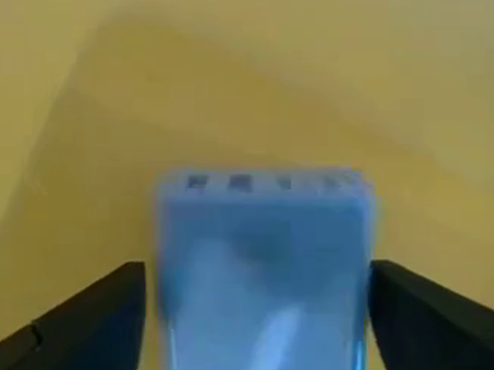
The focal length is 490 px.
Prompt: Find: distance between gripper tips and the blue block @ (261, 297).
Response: 0.016 m

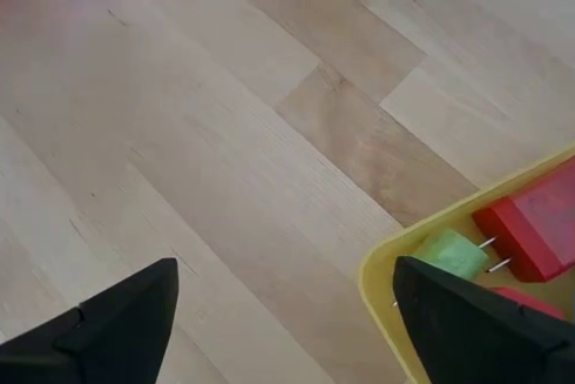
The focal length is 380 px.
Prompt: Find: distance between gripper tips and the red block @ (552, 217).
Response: 0.159 m

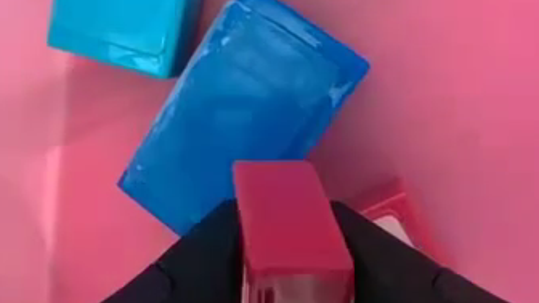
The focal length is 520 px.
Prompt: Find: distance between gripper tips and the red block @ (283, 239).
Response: 0.025 m

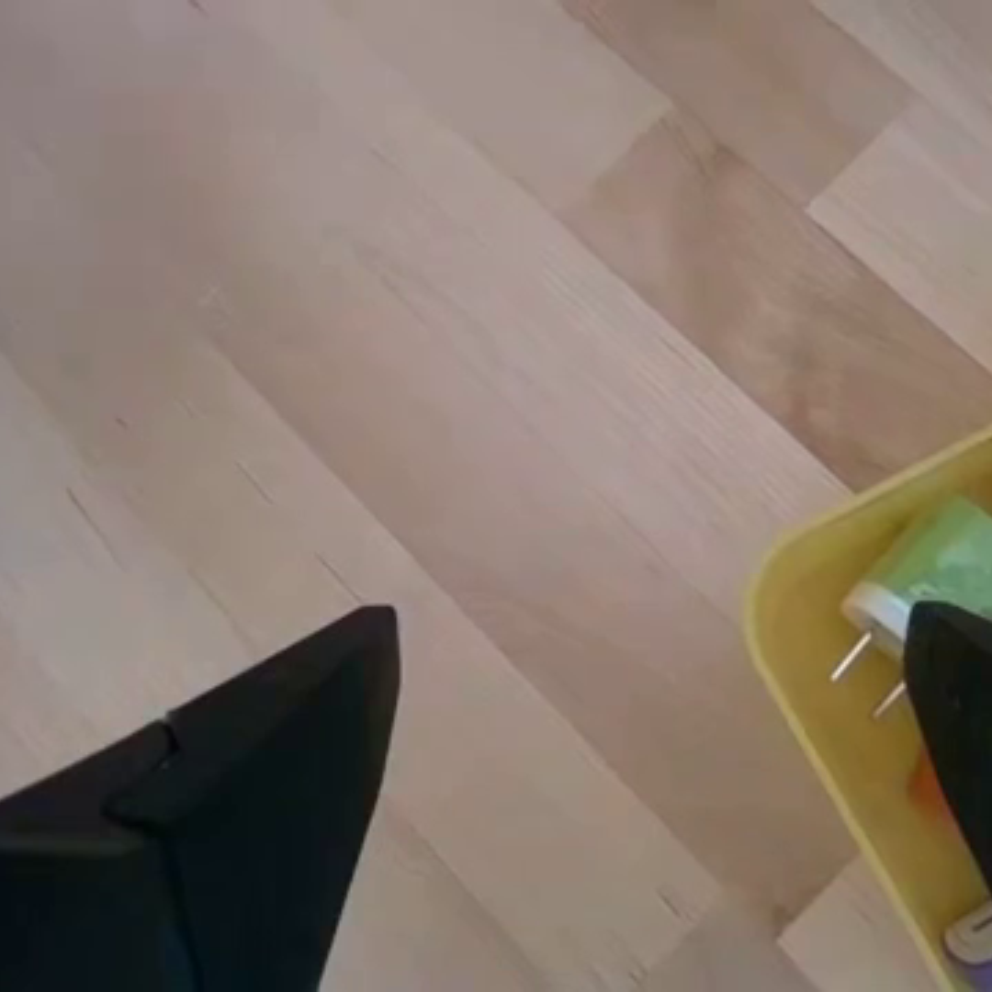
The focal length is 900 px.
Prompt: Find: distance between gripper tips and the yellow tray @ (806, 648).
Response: 0.124 m

